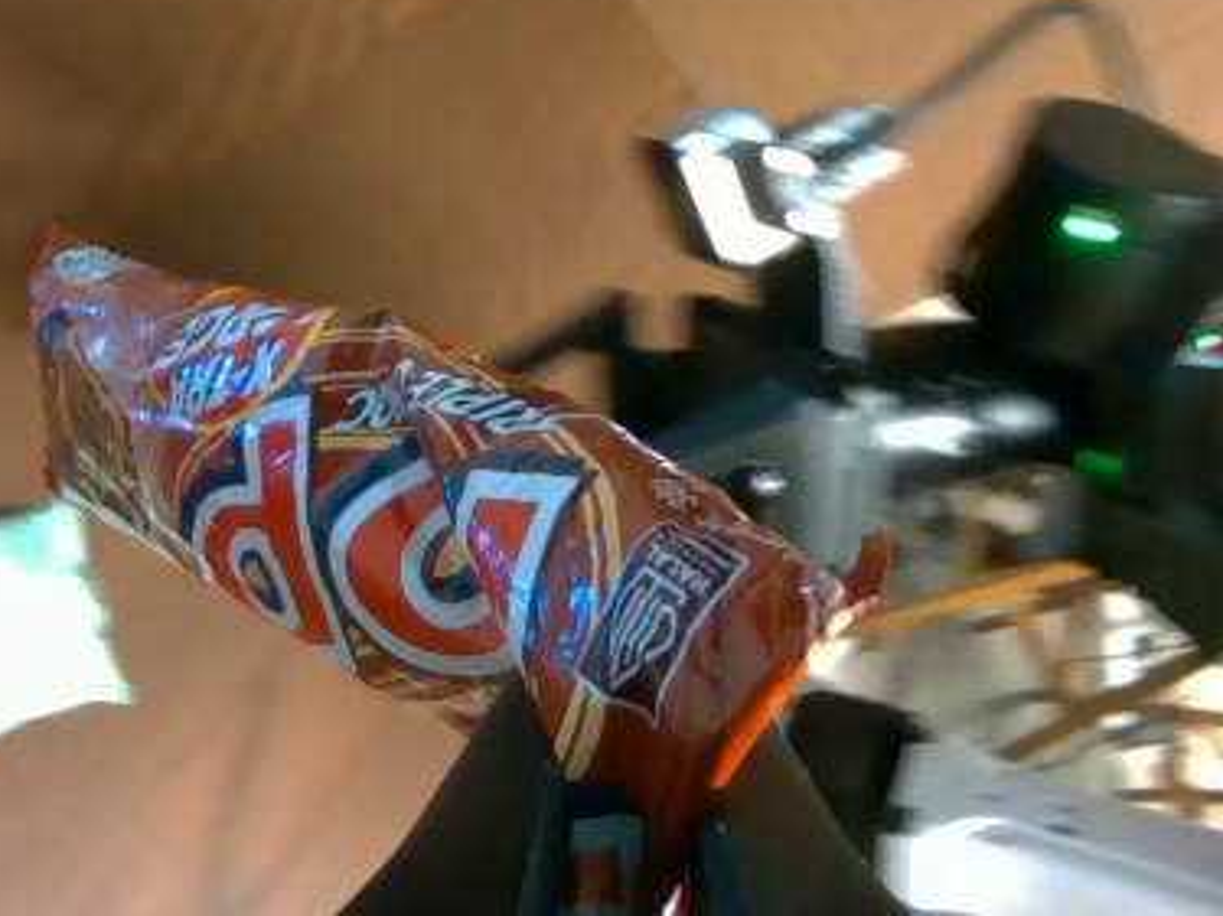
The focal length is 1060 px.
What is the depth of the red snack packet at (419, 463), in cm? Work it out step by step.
Physical span: about 3.4 cm
Endpoints: (308, 640), (484, 362)
Span in the image = sqrt((484 - 308)^2 + (640 - 362)^2) = 329 px
Distance from the camera = focal length * physical span / span in the image = 1060 * 3.4 / 329 = 11.0 cm
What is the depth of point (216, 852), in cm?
42.3
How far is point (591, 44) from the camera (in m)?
0.82
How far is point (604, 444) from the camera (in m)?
0.09
